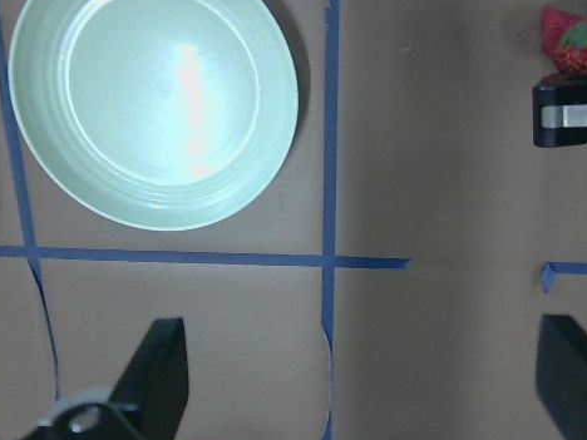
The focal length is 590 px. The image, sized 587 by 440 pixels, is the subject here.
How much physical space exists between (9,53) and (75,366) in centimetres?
26.5

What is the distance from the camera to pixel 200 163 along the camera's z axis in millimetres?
435

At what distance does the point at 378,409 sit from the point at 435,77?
0.285 metres

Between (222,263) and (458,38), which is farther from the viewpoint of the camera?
(222,263)

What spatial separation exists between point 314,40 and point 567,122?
20.2 cm

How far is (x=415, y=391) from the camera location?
19.72 inches

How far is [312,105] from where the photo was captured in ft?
1.373

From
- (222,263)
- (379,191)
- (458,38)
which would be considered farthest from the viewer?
(222,263)

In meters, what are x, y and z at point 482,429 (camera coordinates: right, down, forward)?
(0.163, 0.181, 0.509)

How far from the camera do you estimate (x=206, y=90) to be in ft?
1.365

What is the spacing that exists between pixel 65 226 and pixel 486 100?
33.4 cm

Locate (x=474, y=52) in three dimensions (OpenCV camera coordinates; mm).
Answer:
(125, -116, 395)

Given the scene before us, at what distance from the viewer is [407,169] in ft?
1.412

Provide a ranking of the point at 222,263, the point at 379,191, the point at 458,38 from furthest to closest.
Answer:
1. the point at 222,263
2. the point at 379,191
3. the point at 458,38

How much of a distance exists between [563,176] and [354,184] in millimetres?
154

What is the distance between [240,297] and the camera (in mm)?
482

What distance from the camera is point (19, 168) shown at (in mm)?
456

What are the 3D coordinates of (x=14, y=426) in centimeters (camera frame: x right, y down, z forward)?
(-25.3, 18.7, 55.2)

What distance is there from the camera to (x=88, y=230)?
0.470 m

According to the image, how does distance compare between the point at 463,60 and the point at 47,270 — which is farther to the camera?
the point at 47,270

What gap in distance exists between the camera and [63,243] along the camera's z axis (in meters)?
0.477

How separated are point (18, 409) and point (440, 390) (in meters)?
0.374

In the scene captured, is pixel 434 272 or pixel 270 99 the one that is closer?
pixel 270 99
